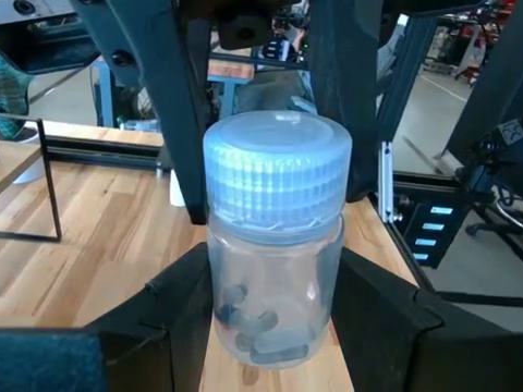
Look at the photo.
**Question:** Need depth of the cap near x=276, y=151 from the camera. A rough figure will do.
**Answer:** 3 inches

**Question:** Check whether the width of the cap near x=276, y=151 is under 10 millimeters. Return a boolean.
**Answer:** False

